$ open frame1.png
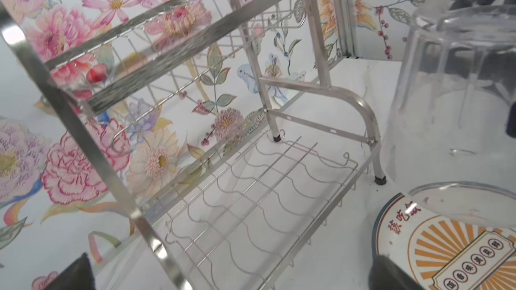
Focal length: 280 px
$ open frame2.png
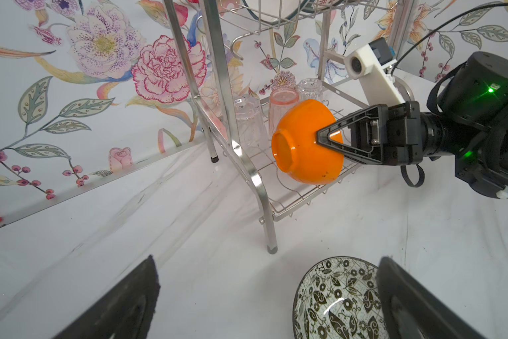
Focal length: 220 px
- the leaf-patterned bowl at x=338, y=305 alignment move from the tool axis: right by 8.3 centimeters, then down by 18.4 centimeters
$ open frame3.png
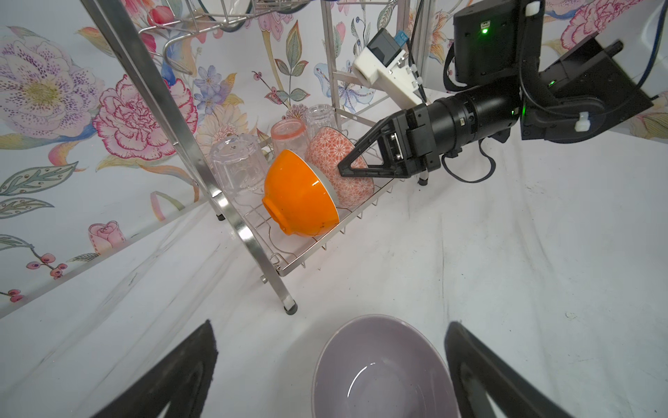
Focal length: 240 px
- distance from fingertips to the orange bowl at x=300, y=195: 18.0 centimeters
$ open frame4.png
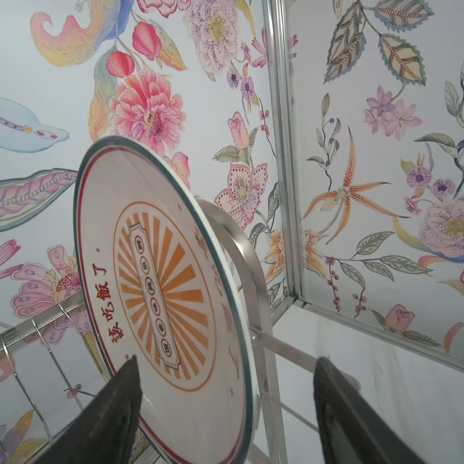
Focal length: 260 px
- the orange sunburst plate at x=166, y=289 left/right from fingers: left by 3.8 centimeters
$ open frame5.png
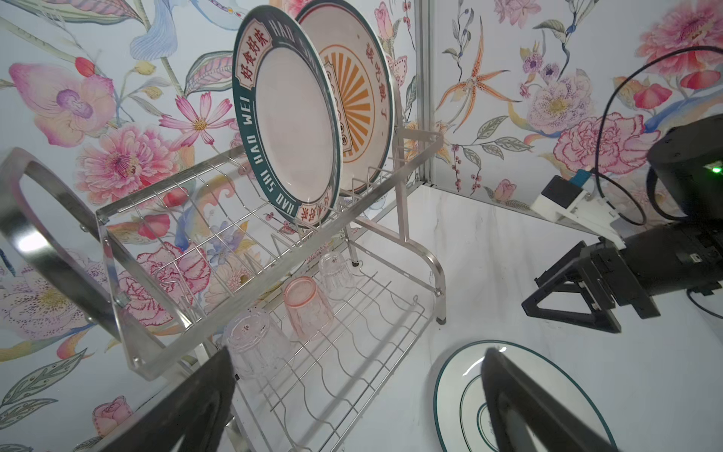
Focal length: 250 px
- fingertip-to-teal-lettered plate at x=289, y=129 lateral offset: left by 7.5 centimeters
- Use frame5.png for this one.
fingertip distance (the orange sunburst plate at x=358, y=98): 26.3 centimeters
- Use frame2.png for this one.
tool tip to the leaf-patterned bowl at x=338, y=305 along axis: 9.0 centimeters
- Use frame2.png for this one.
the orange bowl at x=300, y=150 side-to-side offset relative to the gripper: right by 4.3 centimeters
